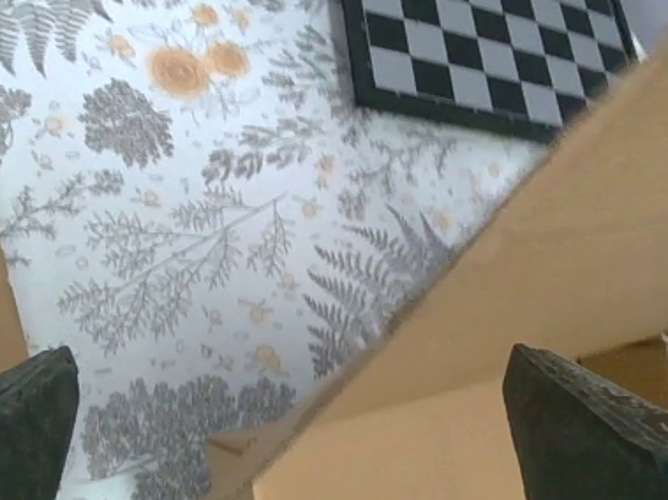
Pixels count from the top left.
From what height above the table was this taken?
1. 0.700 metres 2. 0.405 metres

2

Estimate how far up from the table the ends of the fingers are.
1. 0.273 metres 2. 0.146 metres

1

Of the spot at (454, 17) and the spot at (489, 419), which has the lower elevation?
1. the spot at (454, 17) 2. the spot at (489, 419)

1

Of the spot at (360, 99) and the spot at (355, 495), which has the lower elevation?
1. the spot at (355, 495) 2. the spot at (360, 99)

2

